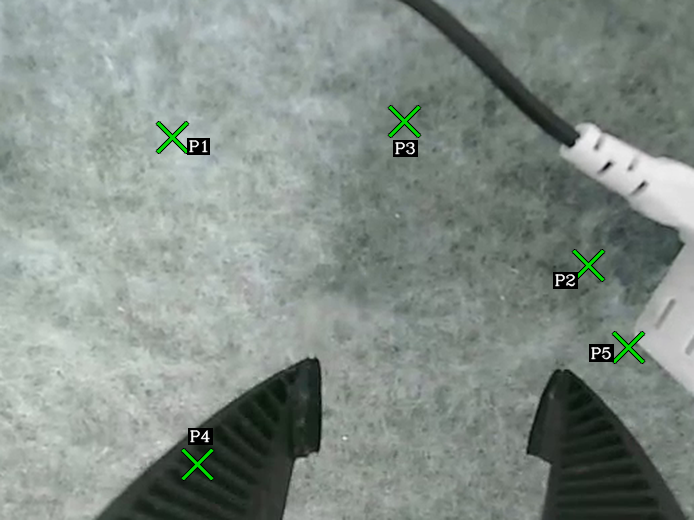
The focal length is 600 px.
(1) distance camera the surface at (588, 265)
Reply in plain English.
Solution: The z-distance from the camera to the surface at (588, 265) is 0.133 m.
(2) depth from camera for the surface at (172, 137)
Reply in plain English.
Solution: The range from the camera to the surface at (172, 137) is 0.131 m.
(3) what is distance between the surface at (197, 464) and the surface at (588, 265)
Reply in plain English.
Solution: The Euclidean distance from the surface at (197, 464) to the surface at (588, 265) measures 0.092 m.
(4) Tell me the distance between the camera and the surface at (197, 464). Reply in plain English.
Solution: Measured from the camera, the surface at (197, 464) is 0.096 m away.
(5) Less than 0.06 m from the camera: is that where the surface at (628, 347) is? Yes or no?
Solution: no
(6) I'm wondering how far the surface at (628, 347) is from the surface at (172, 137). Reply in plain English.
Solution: A straight line from the surface at (172, 137) to the surface at (628, 347) would be 0.112 m long.
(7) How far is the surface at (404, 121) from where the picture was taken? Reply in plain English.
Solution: The camera is separated from the surface at (404, 121) by 0.127 m.
